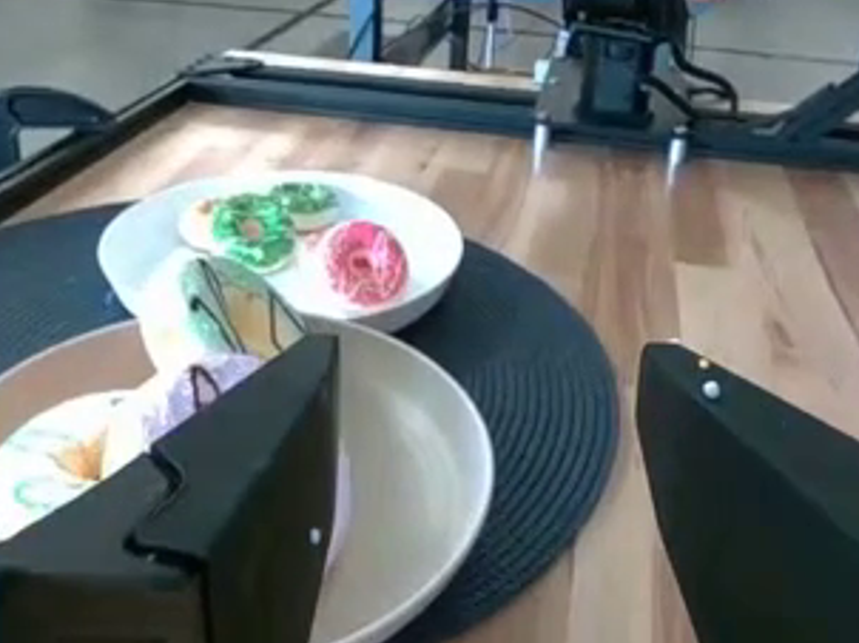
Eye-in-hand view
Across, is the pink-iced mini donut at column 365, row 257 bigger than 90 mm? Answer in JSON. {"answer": false}
